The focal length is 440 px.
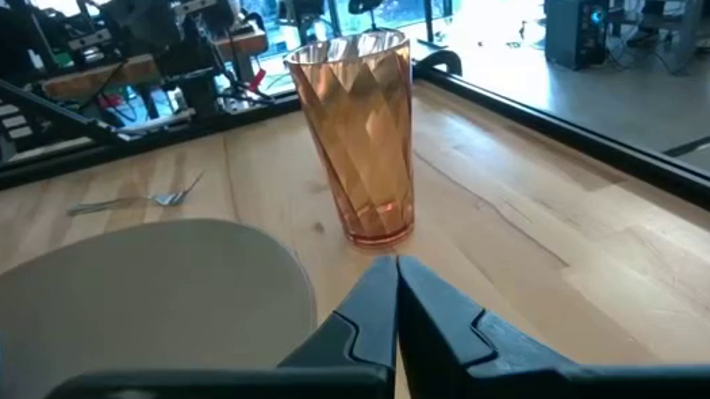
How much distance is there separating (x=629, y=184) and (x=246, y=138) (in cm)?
49.7

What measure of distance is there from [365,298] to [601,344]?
0.228 m

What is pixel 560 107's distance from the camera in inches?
108.58

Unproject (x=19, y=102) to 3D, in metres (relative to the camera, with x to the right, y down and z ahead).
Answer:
(-0.463, -0.134, 0.611)

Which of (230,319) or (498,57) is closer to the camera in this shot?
(230,319)

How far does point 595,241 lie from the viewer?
32.5 centimetres

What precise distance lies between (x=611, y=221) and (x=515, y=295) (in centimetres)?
11.7

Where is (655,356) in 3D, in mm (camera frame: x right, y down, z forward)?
(164, 86, 235)

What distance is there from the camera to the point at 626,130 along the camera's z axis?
2.331 metres

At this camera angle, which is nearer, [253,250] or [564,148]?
[253,250]

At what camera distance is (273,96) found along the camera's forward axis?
0.760 m

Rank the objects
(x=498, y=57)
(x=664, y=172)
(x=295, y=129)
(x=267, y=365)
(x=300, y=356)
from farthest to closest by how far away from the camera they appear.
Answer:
1. (x=498, y=57)
2. (x=295, y=129)
3. (x=664, y=172)
4. (x=267, y=365)
5. (x=300, y=356)

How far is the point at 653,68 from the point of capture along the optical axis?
119.83 inches

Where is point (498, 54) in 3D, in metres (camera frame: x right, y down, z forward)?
(1.307, -1.318, 4.004)

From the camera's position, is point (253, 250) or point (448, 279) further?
point (253, 250)

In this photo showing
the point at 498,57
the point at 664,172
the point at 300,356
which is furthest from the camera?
the point at 498,57

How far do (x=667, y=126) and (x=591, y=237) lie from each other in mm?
2492

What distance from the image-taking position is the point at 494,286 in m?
0.305

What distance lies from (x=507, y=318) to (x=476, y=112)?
14.73 inches

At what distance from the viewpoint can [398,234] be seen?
1.210 feet

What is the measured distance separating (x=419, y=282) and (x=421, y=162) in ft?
1.347

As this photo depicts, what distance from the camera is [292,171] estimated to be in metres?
0.533

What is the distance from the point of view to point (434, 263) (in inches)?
13.26
